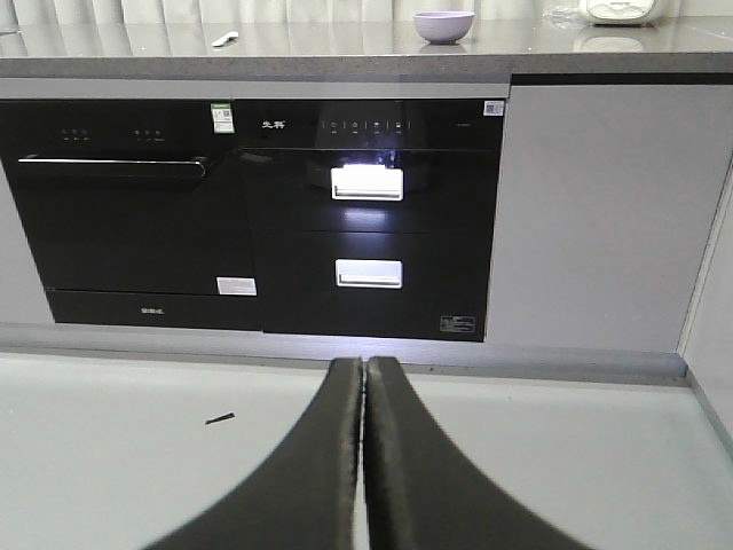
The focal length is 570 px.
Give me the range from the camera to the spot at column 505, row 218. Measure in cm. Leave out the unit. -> 129.7
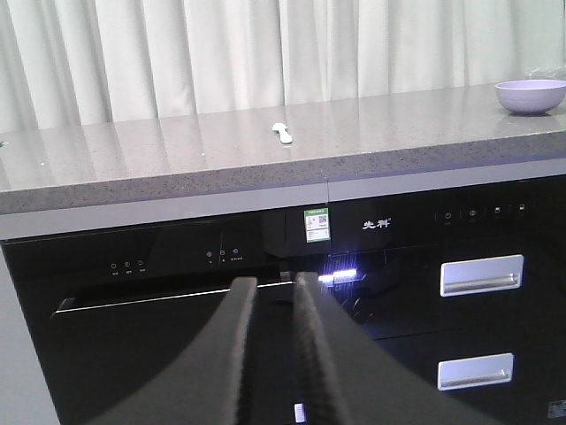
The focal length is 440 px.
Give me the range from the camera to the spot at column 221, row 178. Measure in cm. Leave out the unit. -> 76.7
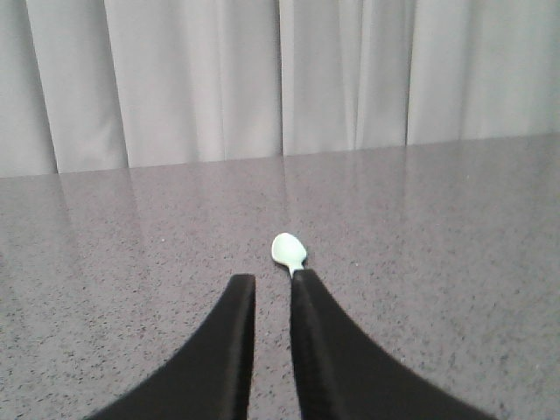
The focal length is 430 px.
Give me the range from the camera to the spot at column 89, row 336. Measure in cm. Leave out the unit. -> 32.8
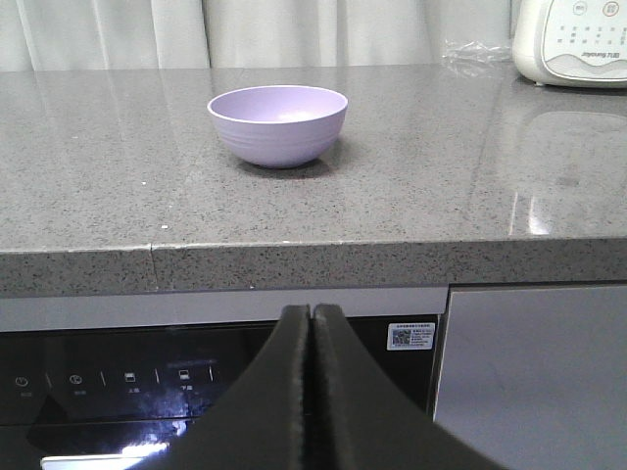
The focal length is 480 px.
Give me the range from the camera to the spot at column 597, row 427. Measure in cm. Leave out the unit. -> 47.8
